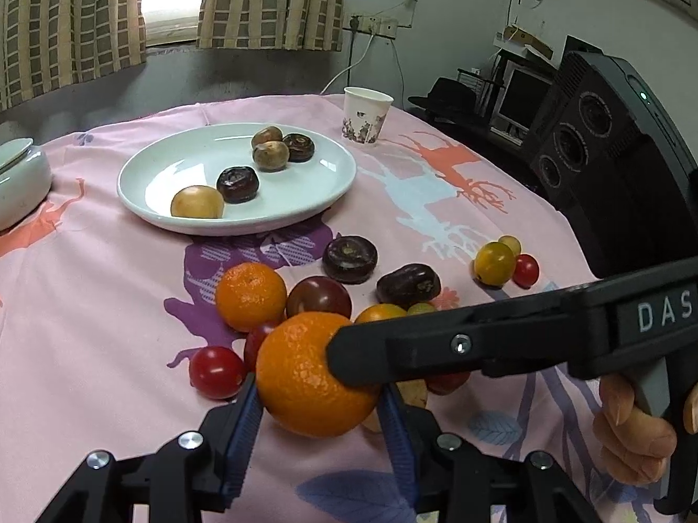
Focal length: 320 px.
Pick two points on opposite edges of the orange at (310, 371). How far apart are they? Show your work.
Real size ≈ 4.4 cm
Endpoints: (288, 319), (337, 435)
Size in pixels = √((337 - 288)² + (435 - 319)²) = 126 px
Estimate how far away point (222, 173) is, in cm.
29.2
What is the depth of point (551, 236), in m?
0.336
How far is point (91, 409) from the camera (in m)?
0.149
